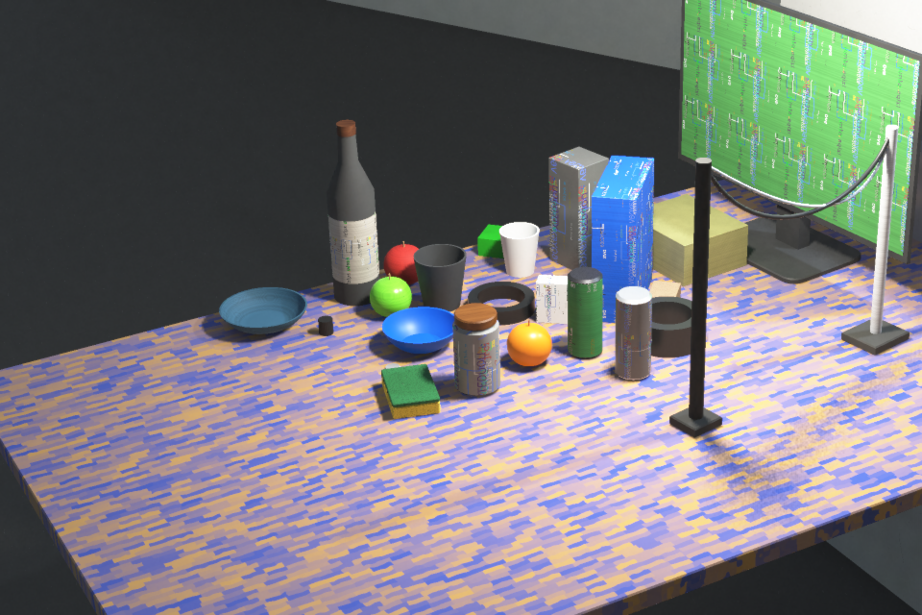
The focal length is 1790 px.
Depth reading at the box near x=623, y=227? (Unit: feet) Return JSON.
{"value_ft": 9.0}

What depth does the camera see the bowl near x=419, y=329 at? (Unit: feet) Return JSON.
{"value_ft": 9.2}

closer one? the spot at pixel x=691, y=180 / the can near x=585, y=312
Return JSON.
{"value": "can near x=585, y=312"}

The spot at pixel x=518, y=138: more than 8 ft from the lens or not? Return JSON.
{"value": true}

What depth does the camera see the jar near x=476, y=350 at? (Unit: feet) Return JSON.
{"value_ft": 8.5}

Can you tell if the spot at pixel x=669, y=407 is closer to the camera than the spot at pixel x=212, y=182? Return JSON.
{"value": true}

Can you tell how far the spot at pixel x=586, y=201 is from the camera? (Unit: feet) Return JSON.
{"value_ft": 9.6}

